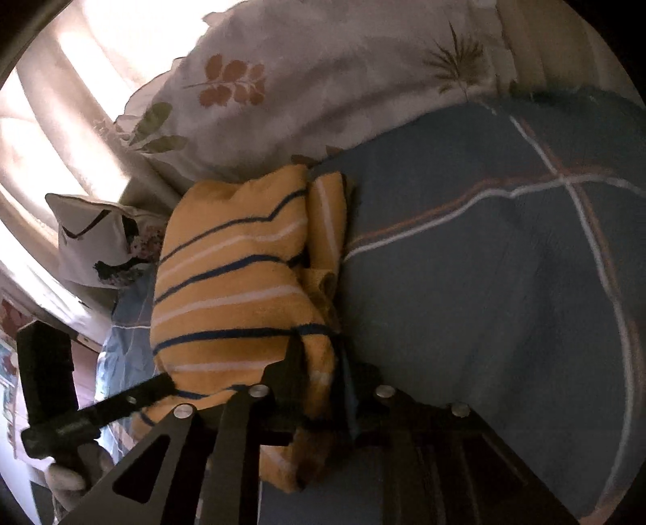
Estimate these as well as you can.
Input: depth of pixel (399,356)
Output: 12.4 centimeters
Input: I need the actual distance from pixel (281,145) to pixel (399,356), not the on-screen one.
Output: 25.5 centimeters
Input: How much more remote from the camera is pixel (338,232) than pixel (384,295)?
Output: 3.2 centimeters
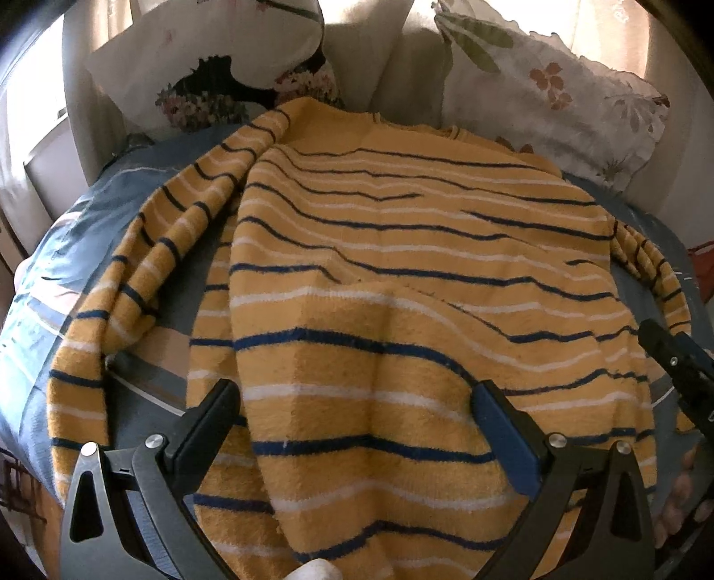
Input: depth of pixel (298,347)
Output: 9.4 centimeters
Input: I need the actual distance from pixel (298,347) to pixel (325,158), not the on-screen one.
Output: 23.9 centimeters
